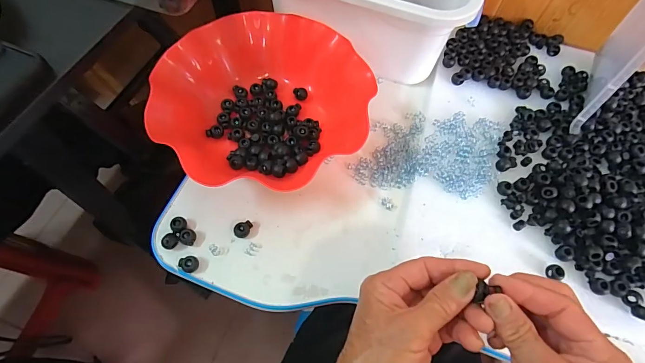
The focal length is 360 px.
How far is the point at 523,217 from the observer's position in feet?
1.24

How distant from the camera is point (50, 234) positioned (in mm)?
1077

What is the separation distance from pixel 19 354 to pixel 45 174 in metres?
0.66

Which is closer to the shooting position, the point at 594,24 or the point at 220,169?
the point at 220,169

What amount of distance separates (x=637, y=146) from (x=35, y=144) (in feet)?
2.01

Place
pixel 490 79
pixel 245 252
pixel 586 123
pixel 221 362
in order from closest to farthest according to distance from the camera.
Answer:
pixel 245 252
pixel 586 123
pixel 490 79
pixel 221 362

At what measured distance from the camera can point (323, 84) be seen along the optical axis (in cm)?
42.9

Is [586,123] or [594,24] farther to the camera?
[594,24]

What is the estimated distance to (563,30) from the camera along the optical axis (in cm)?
51.0

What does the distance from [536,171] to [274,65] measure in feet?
1.06

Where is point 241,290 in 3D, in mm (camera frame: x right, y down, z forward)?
(-76, 102, 344)

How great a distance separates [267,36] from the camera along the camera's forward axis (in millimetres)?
426

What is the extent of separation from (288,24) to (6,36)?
268mm

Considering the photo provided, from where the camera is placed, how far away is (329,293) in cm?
34.6

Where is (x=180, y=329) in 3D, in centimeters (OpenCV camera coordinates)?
(-34.9, 36.4, 89.6)

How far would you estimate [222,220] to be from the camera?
1.223 ft

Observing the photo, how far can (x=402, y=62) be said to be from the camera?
1.431 ft

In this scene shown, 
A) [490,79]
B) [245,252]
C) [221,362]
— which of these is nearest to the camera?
[245,252]

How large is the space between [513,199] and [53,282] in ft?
3.12

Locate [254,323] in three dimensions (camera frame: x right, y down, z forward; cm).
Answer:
(-17.4, 36.4, 93.8)

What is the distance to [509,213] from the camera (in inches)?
15.04

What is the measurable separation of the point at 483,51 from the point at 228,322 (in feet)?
2.72

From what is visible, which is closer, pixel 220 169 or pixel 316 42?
pixel 220 169
